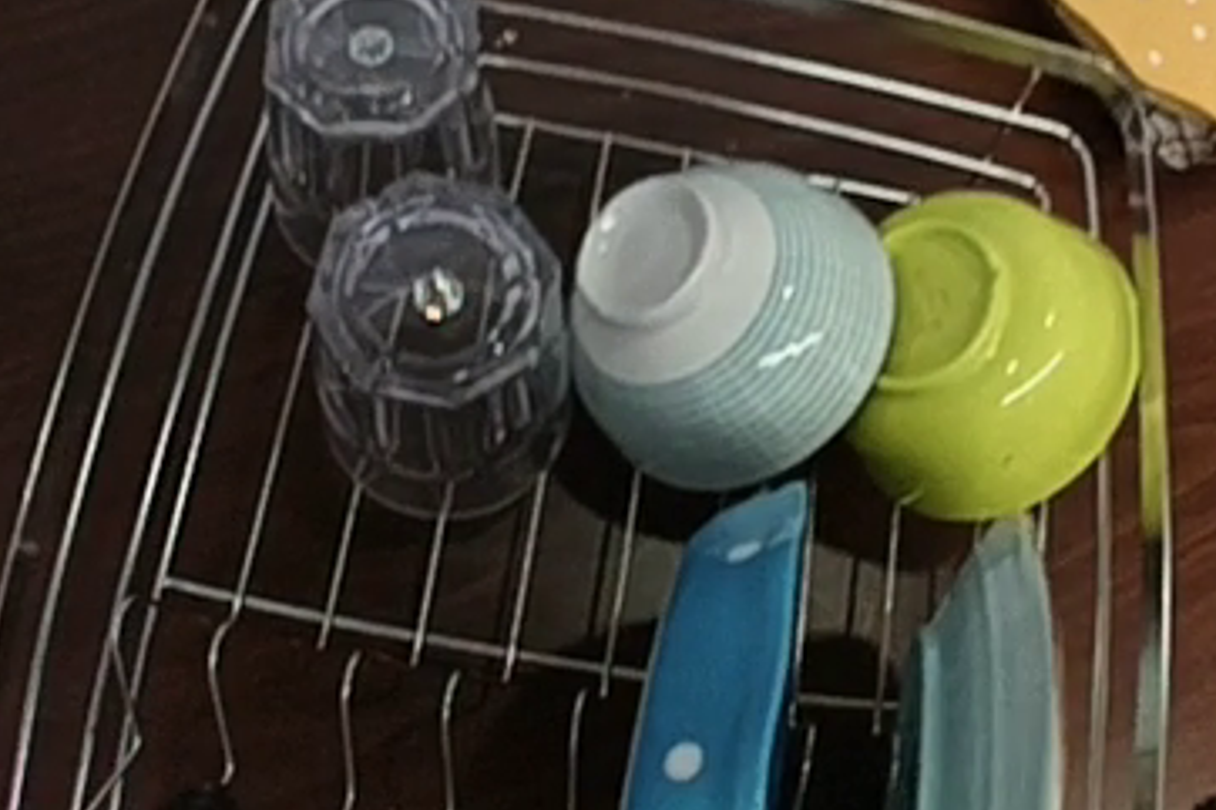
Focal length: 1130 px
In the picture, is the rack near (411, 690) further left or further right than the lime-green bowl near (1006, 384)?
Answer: left
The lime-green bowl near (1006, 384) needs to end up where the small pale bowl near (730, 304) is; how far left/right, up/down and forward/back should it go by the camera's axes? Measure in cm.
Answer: 8.1 left, 2.4 up, 0.2 back
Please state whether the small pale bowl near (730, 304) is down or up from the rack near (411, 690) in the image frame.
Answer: up
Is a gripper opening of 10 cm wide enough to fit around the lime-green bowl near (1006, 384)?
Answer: yes
